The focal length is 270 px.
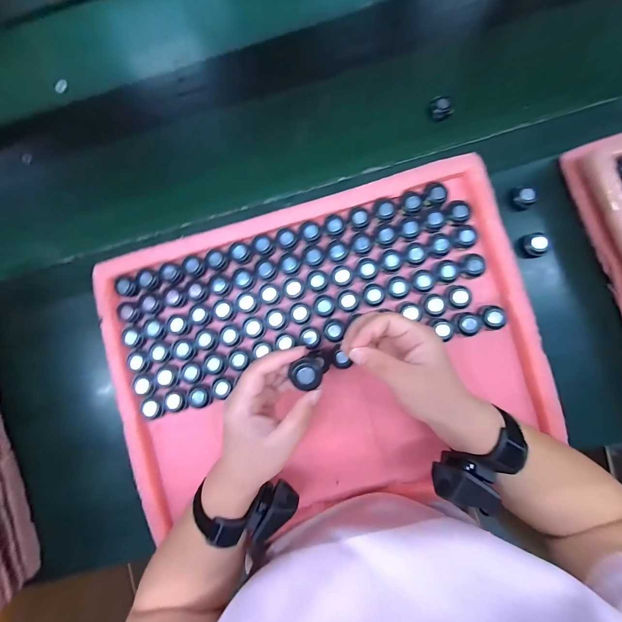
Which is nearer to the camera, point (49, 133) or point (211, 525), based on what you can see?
point (211, 525)

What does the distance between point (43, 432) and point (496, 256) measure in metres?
0.68

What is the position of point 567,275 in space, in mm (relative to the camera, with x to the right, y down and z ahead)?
(343, -47, 365)

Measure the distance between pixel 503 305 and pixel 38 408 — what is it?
0.66 metres

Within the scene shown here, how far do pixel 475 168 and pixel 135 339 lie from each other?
1.527ft

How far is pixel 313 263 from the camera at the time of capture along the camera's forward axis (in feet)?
1.09

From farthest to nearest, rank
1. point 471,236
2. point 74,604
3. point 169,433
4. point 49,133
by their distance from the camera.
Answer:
point 74,604 > point 49,133 > point 169,433 > point 471,236

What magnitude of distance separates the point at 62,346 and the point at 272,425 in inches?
18.03

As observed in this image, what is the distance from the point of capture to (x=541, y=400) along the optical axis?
1.028 feet

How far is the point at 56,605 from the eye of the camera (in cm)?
51.1

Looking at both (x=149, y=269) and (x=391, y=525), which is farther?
(x=149, y=269)

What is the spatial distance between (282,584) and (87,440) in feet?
1.42

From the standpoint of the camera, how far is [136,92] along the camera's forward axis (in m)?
0.43

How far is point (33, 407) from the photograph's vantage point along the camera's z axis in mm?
407

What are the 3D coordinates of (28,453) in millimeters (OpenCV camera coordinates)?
(-407, 206, 395)

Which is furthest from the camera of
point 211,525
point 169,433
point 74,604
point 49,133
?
point 74,604

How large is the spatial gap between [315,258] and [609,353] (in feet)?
1.31

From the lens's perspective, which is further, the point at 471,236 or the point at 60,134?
the point at 60,134

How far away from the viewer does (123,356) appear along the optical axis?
0.34m

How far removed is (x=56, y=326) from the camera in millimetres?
466

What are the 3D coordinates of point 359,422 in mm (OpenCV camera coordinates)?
(60, 138, 340)

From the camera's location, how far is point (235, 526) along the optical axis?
0.26m

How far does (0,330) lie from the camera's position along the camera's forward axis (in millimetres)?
395
